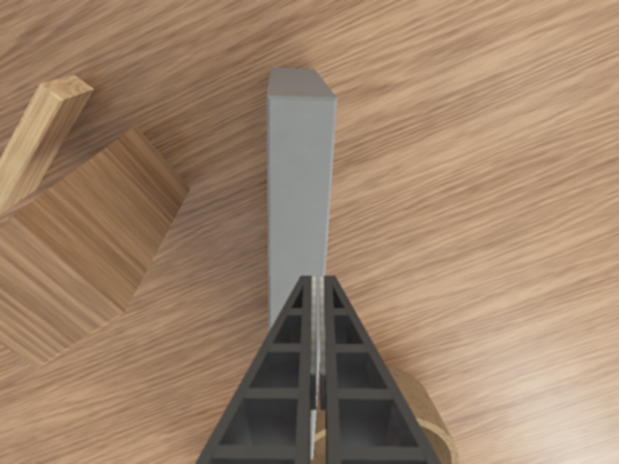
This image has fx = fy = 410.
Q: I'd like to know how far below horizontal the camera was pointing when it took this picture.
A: 63°
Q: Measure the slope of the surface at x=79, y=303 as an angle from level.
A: 0°
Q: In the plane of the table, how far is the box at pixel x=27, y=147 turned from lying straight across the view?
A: 50°
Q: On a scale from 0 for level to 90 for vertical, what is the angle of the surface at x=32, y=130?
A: 0°
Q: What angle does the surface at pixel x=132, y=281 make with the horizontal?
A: 90°
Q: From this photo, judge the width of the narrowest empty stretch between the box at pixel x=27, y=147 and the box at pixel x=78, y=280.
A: 1.1 cm
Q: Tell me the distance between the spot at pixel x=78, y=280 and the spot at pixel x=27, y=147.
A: 8.2 cm
